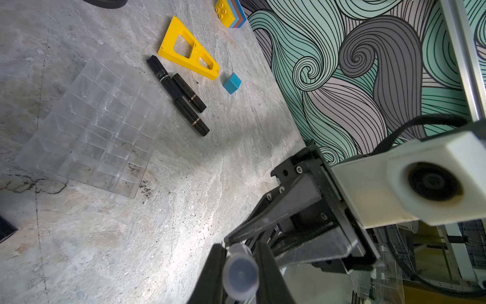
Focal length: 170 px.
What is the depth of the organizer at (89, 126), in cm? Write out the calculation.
Physical size ≈ 17.6 cm
Edges: (73, 179), (147, 80)
Size in the image = √((147 - 73)² + (179 - 80)²) = 124 px
Depth = focal length · physical size / size in the image = 170 · 17.6 / 124 = 24.1 cm
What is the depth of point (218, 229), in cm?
32.6
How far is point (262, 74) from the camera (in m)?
0.555
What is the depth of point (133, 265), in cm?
22.9
